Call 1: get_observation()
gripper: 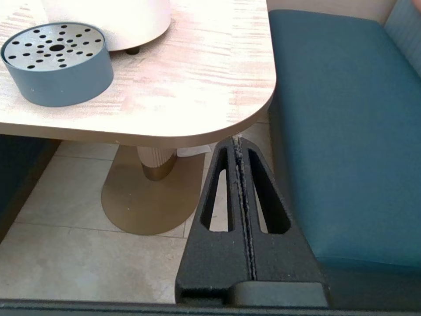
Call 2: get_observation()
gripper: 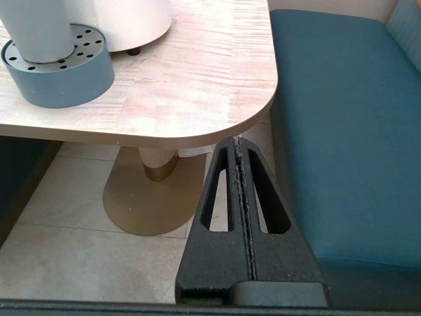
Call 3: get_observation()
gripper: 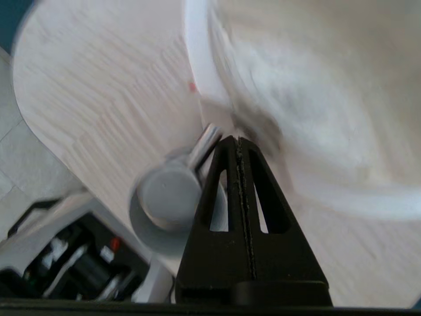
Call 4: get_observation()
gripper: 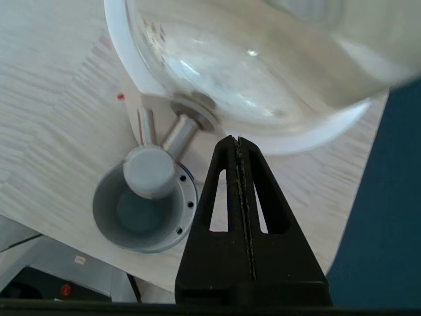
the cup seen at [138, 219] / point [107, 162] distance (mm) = 100
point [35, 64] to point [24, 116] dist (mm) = 76
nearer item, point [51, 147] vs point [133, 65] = point [133, 65]
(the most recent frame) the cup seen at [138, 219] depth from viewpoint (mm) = 339
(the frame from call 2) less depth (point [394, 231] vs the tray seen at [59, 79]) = tray seen at [59, 79]
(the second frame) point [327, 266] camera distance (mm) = 594
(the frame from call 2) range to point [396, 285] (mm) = 633
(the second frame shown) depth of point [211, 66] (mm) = 422
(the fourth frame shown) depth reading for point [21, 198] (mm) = 358
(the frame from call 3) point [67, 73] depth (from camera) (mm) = 391
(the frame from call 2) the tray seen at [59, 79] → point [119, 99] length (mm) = 72
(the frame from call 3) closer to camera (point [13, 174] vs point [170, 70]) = point [170, 70]
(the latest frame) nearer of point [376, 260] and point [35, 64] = point [35, 64]
